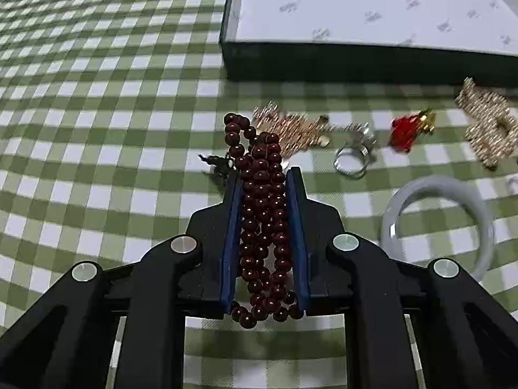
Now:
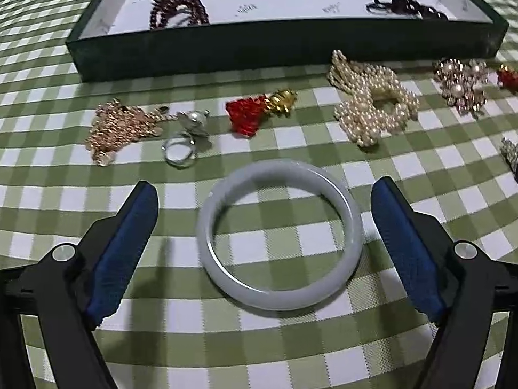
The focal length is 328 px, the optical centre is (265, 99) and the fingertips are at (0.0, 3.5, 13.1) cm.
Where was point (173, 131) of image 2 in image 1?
[339, 142]
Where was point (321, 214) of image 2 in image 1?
[464, 221]
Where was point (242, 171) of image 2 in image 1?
[410, 184]
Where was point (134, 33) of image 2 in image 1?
[301, 44]
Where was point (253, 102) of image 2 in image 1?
[409, 121]
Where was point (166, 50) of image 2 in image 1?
[325, 61]
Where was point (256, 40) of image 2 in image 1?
[407, 62]
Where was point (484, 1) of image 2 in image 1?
out of view
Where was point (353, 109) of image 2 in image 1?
[483, 134]
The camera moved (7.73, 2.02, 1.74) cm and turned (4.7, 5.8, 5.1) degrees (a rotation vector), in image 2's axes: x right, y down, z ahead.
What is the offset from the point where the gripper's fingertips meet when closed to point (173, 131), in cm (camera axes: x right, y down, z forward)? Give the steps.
In image 1: (339, 142)
Lens distortion: small
Corrected for the turn = (339, 142) rotated by (-4.7, -5.8, -5.1) degrees = (310, 163)
Disparity in x = 310 − 173 = 137 px
Pixels from centre = 310 − 265 = 45 px
Depth = (focal length × move right − pixels from centre × move ahead) ÷ disparity = (328 × 7.73 − 45 × 1.74) ÷ 137 = (2535.44 − 78.3) ÷ 137 = 2457.14 ÷ 137 = 17.9 cm
Right of the camera ≈ -5.2 cm
Down from the camera ≈ 1.8 cm
Offset = (right, down, depth) − fingertips = (-5.2, 1.8, 17.9) − (0.0, 3.5, 13.1) = (-5.2, -1.7, 4.8) cm
Would closing now pinch that exact spot? no
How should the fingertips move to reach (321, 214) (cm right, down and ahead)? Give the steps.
In image 1: (464, 221)
Lens distortion: too large to triangulate
Estimated depth ≈ 13.8 cm
Right of the camera ≈ 2.5 cm
Down from the camera ≈ 5.1 cm
Offset = (right, down, depth) − fingertips = (2.5, 5.1, 13.8) − (0.0, 3.5, 13.1) = (2.5, 1.6, 0.7) cm
Would closing now pinch that exact spot? maybe
